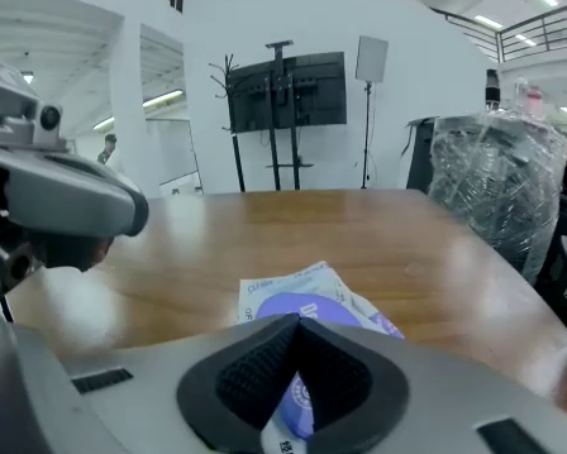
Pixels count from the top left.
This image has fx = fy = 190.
**Question:** Find the depth of the surface at column 372, row 268. (Unit: centimetres) Digits only.
**Answer:** 22.0

**Question:** Let me know the depth of the surface at column 275, row 311. (Unit: centimetres) Digits only.
**Answer:** 14.8

**Question:** Identify whichever of the surface at column 266, row 263 and the surface at column 408, row 315 lies farther from the camera.
**Answer:** surface at column 266, row 263

